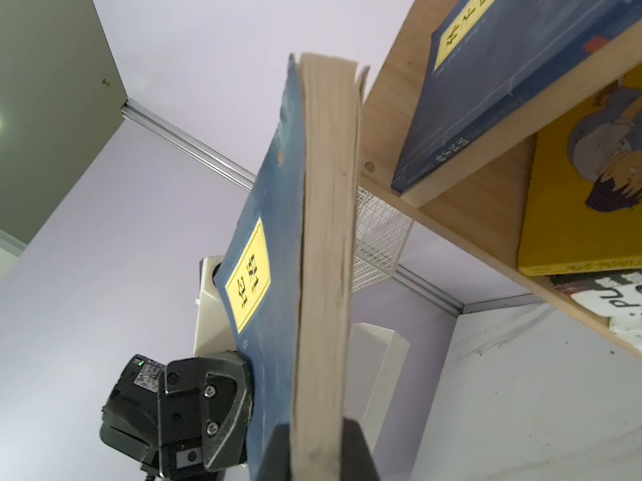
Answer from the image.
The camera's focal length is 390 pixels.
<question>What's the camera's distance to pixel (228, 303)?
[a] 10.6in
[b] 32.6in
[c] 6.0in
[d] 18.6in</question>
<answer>[a] 10.6in</answer>
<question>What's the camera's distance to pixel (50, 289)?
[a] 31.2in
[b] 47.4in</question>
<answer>[a] 31.2in</answer>
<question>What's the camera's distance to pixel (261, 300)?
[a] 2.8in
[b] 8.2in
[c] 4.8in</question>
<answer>[b] 8.2in</answer>
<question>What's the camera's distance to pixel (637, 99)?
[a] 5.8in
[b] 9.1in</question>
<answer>[b] 9.1in</answer>
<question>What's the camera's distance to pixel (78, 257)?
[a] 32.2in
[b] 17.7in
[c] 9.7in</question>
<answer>[a] 32.2in</answer>
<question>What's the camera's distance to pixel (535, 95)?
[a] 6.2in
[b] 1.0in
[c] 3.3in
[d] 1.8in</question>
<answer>[a] 6.2in</answer>
